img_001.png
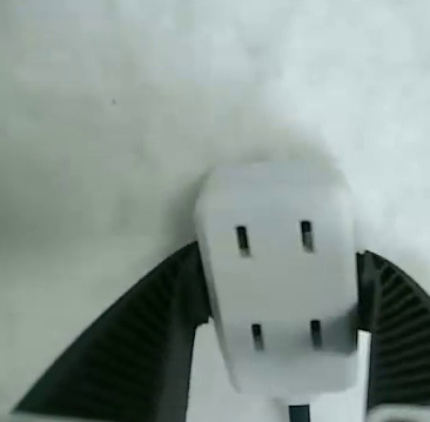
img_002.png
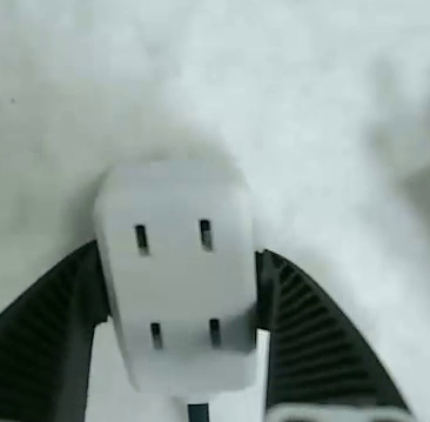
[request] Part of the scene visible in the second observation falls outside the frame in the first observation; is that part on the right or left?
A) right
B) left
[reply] A) right
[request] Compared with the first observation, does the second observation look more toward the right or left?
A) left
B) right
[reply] B) right
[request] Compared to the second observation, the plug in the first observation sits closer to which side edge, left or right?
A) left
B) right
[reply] B) right
